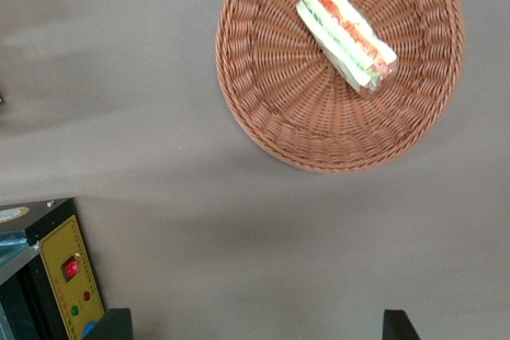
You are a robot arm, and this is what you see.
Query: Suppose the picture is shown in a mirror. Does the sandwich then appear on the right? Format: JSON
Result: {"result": "no"}
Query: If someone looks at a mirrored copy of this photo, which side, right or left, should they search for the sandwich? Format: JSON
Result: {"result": "left"}
